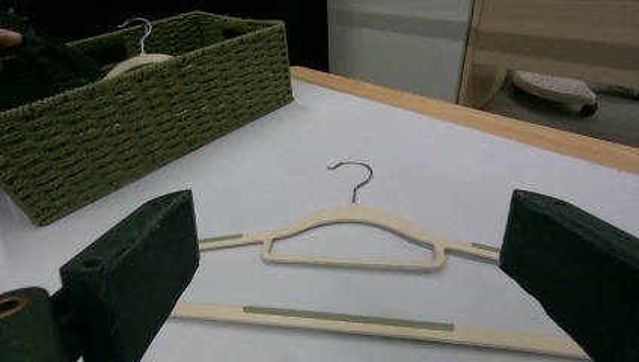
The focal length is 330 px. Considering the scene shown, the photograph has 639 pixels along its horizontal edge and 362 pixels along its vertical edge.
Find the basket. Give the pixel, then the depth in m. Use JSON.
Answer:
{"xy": [151, 83], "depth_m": 0.372}

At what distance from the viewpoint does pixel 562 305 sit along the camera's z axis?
74 millimetres

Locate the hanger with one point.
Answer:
(350, 227)

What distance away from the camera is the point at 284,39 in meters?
0.48

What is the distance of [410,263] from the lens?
26.0 cm

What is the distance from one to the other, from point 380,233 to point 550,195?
17.1 cm

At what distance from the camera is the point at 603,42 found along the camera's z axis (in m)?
1.06

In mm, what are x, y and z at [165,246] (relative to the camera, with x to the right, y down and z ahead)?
(-35, 15, 73)

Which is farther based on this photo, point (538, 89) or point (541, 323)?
point (538, 89)

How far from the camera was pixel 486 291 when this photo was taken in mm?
238

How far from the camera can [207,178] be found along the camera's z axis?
1.270 feet

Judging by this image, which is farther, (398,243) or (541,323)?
(398,243)

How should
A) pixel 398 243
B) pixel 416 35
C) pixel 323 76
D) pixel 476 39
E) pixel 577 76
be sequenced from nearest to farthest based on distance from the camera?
pixel 398 243 → pixel 323 76 → pixel 577 76 → pixel 476 39 → pixel 416 35

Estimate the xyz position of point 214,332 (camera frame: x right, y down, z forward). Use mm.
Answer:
(-74, 109, 233)

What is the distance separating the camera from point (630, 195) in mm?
301

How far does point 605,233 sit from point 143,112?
415 millimetres

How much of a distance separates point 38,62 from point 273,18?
100.0 centimetres

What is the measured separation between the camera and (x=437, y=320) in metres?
0.22

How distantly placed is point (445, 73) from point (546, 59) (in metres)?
0.38
